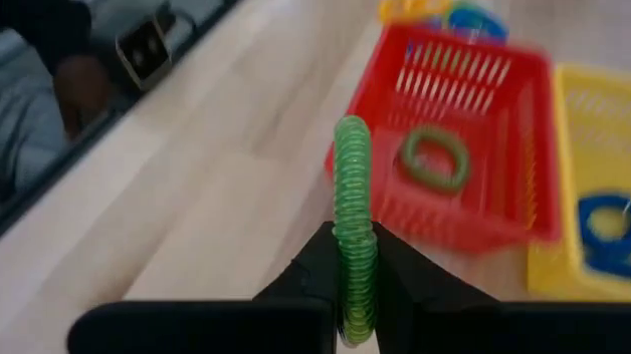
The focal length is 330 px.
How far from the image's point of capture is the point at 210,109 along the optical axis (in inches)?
9.98

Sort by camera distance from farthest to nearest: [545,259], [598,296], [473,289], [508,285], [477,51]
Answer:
[477,51]
[508,285]
[545,259]
[598,296]
[473,289]

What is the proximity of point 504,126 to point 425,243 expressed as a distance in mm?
109

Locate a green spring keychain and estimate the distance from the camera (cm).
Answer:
(354,214), 8.7 cm

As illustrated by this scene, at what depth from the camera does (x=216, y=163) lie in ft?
0.736

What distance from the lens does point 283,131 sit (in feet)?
0.795

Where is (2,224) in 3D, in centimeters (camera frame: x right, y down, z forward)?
(-18.6, 2.8, 19.4)

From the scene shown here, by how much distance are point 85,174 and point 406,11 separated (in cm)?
30.5

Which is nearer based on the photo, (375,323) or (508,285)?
(375,323)

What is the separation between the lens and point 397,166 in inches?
8.87

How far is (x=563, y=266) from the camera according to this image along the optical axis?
13.8cm

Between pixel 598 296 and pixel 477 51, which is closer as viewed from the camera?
pixel 598 296

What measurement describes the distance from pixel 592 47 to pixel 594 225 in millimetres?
219

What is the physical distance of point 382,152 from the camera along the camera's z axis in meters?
0.232

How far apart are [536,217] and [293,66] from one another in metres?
0.215

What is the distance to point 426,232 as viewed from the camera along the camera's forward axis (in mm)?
181

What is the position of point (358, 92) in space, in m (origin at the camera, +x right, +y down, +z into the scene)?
(0.025, -0.048, 0.188)

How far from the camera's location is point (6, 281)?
0.575ft
